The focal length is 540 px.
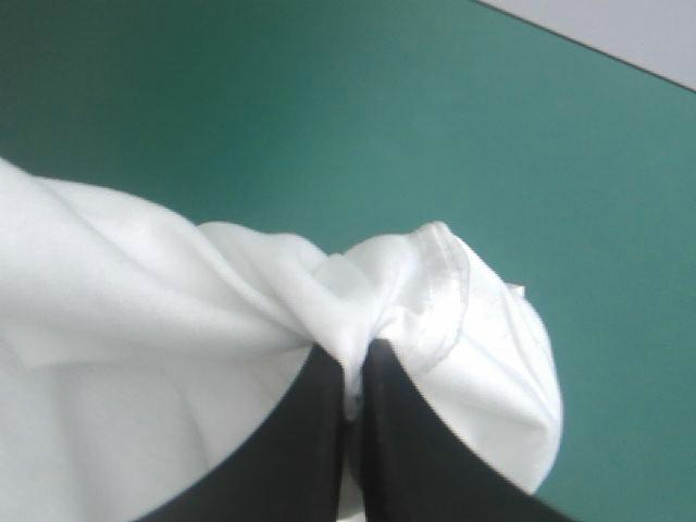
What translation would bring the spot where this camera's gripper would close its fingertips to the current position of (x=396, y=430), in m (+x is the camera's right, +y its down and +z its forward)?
(0.006, -0.003, -0.041)

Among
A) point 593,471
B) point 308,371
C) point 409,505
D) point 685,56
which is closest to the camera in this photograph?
point 409,505

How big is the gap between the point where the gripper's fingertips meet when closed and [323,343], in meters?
0.01

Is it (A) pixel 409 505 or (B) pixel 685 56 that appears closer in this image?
(A) pixel 409 505

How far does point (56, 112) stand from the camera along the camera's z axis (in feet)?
0.88

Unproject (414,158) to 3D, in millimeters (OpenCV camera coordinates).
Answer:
(35, -40, 278)

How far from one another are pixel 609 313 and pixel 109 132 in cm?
25.8

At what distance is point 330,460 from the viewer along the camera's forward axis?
0.07 metres

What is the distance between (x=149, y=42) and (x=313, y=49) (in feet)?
0.29

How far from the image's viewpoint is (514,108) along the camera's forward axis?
0.965 feet

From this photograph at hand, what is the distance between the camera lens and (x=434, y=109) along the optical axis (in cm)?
29.0

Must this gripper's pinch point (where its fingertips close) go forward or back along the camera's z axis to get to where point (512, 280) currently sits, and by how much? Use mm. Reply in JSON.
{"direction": "forward", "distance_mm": 137}

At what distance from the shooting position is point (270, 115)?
279 mm

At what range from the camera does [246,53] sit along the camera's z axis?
11.47 inches

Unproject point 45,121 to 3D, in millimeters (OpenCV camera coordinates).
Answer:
(-148, -56, 267)

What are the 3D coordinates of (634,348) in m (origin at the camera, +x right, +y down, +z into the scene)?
(0.133, 0.052, 0.251)

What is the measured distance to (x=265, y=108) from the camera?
0.920 ft

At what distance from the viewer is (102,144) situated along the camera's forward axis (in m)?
0.27

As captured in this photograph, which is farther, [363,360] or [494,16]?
[494,16]

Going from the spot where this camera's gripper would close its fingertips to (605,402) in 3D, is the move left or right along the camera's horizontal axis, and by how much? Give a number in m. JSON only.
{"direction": "right", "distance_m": 0.114}

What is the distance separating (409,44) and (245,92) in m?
0.10

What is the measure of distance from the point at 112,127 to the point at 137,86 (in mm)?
27

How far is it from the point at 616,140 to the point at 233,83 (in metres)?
0.21

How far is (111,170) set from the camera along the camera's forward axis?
260 mm

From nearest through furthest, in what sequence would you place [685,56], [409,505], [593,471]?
[409,505] → [593,471] → [685,56]

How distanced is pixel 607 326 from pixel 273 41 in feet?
0.73

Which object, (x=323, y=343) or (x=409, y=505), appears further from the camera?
(x=323, y=343)
